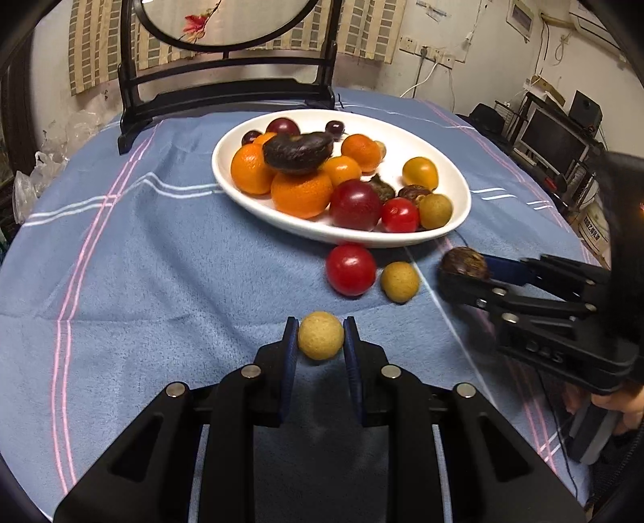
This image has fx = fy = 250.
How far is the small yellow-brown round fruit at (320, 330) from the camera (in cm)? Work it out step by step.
True size ≈ 2.3 cm
Edge pixels: (320, 311), (320, 360)
Apparent size = 360 - 311 = 49 px
Depth = focal length * true size / apparent size = 250 * 2.3 / 49 = 11.7 cm
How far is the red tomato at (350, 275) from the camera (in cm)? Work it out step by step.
True size ≈ 3.1 cm
Edge pixels: (350, 244), (350, 296)
Apparent size = 296 - 244 = 52 px
Depth = focal length * true size / apparent size = 250 * 3.1 / 52 = 14.9 cm
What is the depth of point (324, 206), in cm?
17.4
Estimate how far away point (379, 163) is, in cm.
24.1
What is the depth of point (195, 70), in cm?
26.1
